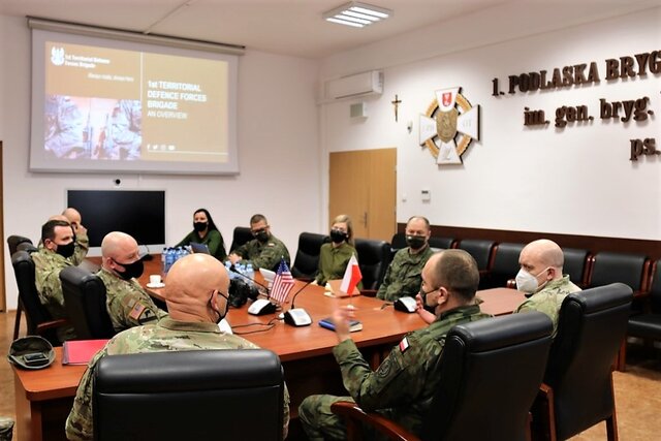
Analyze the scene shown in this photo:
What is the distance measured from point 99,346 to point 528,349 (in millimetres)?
1713

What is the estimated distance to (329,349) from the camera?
2.67 meters

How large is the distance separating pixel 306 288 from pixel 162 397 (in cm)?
290

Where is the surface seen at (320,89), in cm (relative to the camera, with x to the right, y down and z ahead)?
(-15, -199, 888)

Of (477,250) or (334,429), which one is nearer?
(334,429)

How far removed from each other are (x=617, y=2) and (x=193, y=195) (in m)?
5.42

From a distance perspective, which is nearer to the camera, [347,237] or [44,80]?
[347,237]

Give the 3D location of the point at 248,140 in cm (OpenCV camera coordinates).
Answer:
(-118, -114, 838)

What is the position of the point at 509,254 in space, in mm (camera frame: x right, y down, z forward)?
(1770, 337, 5770)

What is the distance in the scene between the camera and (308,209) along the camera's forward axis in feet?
29.4

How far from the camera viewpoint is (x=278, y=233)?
8727mm

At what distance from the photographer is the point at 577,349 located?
2439mm

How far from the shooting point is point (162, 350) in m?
1.74

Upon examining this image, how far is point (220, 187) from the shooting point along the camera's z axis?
815 centimetres

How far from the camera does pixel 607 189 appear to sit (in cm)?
534

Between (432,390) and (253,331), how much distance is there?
121 cm

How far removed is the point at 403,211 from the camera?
7.44 meters

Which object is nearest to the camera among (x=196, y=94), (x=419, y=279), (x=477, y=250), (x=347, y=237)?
(x=419, y=279)

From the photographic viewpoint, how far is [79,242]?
5.58 metres

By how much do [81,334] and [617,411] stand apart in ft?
10.8

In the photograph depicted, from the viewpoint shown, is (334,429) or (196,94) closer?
(334,429)

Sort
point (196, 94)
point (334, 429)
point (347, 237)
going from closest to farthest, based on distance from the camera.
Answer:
point (334, 429) → point (347, 237) → point (196, 94)

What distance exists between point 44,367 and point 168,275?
0.80 metres
